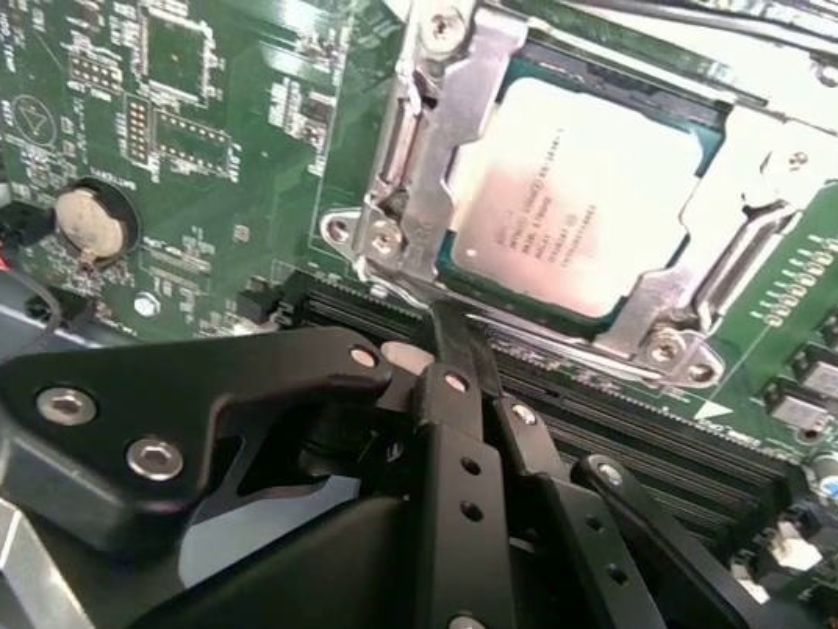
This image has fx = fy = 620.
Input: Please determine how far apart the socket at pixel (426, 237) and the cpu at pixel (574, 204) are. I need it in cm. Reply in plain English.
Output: Between the socket and the cpu, the distance is 3 centimetres.
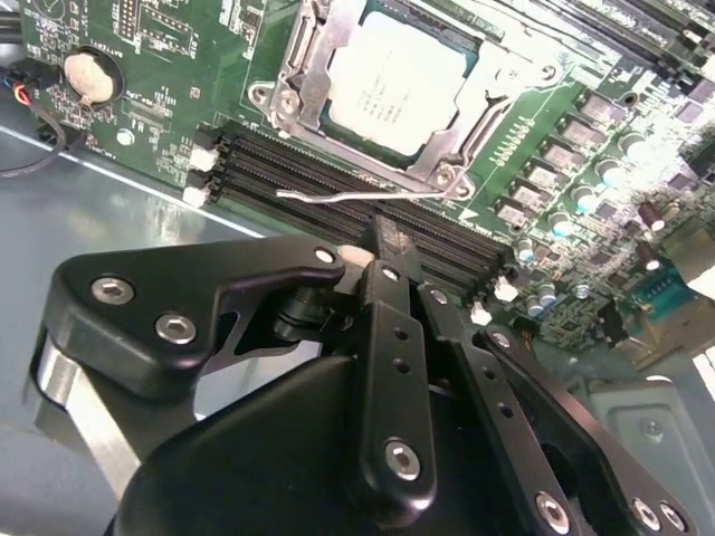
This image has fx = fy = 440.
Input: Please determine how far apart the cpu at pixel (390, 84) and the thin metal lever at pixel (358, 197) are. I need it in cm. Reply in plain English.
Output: Between the cpu and the thin metal lever, the distance is 6 centimetres.
